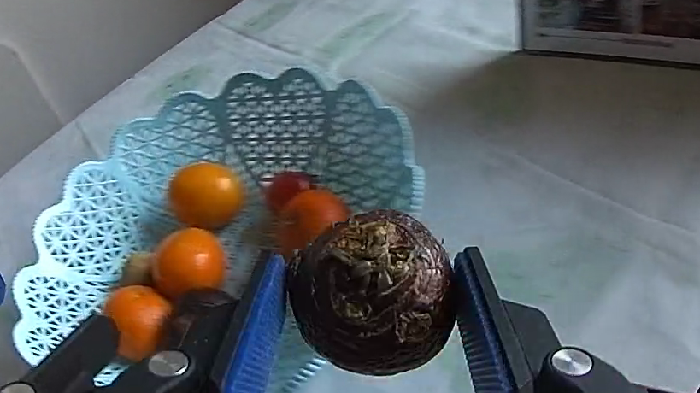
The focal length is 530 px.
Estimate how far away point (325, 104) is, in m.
0.29
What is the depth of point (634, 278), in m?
0.21
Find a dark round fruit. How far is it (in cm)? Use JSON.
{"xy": [371, 292], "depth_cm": 10.8}
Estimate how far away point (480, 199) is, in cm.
26.5
